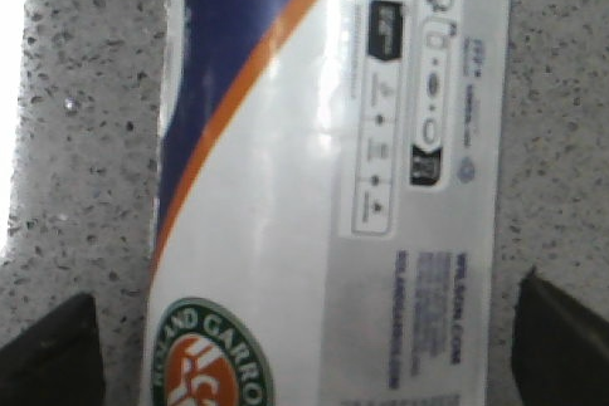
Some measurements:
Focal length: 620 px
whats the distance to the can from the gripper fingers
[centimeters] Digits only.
3.8
